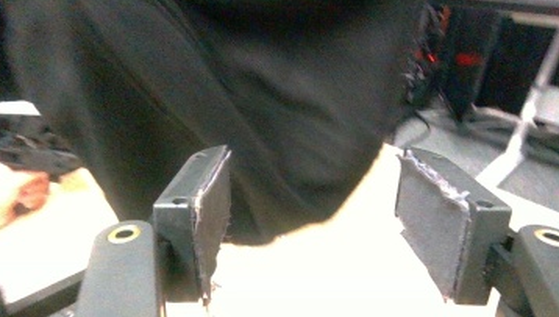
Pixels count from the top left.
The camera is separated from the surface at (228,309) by 0.37 m.
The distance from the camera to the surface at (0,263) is 0.41 m.
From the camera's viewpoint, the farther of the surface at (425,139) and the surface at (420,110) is the surface at (420,110).
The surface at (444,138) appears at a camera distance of 2.18 m.
